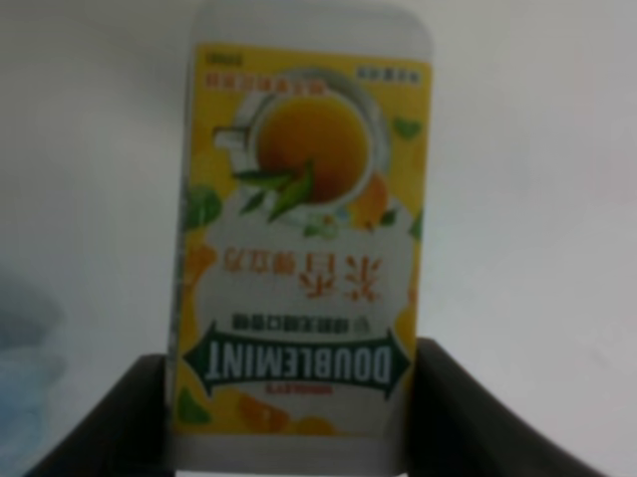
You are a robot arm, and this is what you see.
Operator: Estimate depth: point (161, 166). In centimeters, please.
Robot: About 21.5 cm from the camera.
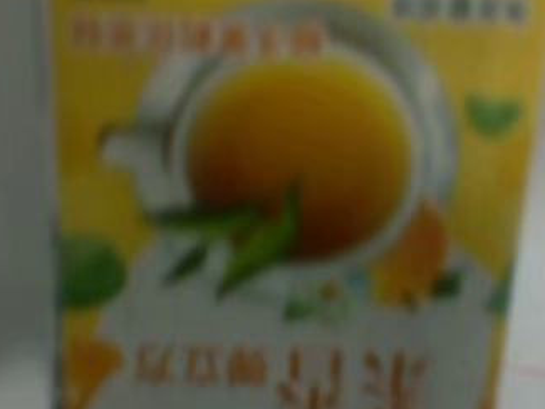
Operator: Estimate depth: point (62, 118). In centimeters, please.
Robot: About 8.5 cm from the camera.
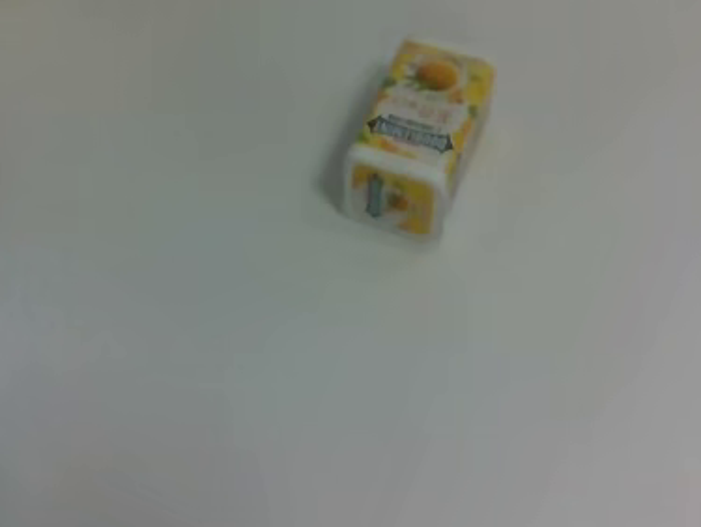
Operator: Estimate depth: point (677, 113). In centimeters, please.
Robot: About 49.3 cm from the camera.
